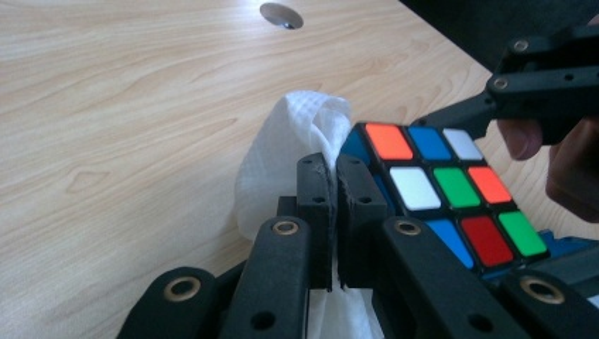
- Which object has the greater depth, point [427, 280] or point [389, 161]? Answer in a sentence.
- Looking at point [427, 280] and point [389, 161], the one further back is point [389, 161].
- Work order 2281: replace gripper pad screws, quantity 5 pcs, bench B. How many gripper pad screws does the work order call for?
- The work order calls for 5 pcs.
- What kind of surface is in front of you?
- It is a light wood-grain tabletop.
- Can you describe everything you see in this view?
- A black gripper in the foreground is pinching a thin, crumpled white cloth or tissue over a light wood-grain table. Just to the right is a puzzle cube with colored squares, with another black jointed mechanism and part of a person's hand near it. A round metallic disc shows near the top of the view, and the upper right corner is dark.
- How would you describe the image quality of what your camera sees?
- Slightly soft and grainy, with dim lighting.
